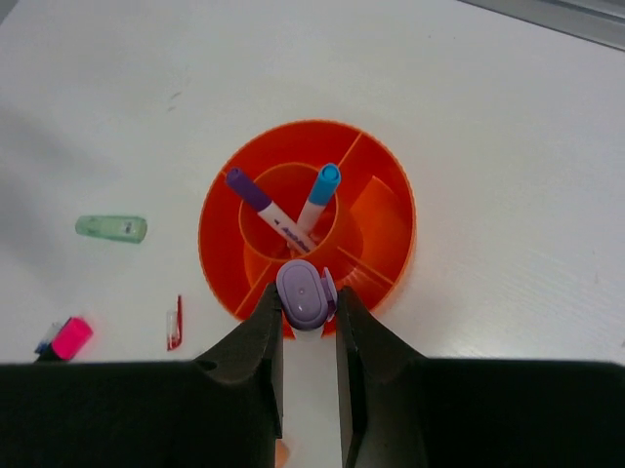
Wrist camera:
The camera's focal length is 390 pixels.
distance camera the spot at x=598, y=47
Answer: About 12.8 in.
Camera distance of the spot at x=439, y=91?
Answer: About 13.8 in.
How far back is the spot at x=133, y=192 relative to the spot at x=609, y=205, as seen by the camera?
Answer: About 4.7 in.
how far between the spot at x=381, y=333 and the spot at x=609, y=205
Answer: About 11.4 in.
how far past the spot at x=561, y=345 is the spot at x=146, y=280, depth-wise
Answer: About 4.1 in.
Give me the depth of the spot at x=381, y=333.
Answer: About 3.8 in.
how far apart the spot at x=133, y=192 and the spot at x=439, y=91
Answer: About 12.9 in.
